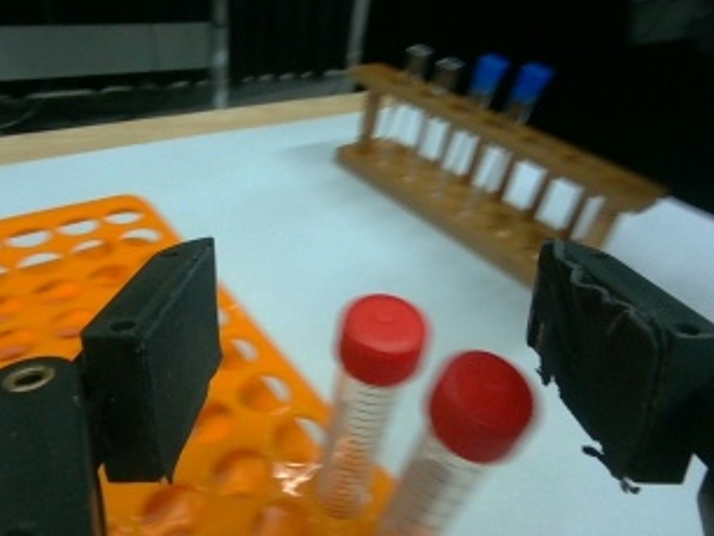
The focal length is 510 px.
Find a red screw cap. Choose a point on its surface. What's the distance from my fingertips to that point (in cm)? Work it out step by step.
Where the fingertips would meet: at (372, 290), depth ~ 11.4 cm
Red screw cap: at (381, 341), depth ~ 11.1 cm
Forward = object depth - fingertip depth = 11.1 - 11.4 = -0.3 cm
Right of the fingertips ~ 0.2 cm
Down from the fingertips ~ 1.1 cm
Distance = sqrt(forward**2 + right**2 + down**2) = sqrt((-0.3)**2 + 0.2**2 + 1.1**2) = 1.2 cm
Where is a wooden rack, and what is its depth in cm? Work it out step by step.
Pixel: (502, 229)
Edge pixels: (459, 238), (512, 119)
Apparent size = sqrt((512 - 459)**2 + (238 - 119)**2) = 130 px
Physical size ~ 9.0 cm
Distance = focal length * physical size / apparent size = 510 * 9.0 / 130 = 35.3 cm
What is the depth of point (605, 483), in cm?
22.6
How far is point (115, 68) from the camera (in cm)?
165.9
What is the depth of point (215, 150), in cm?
44.5
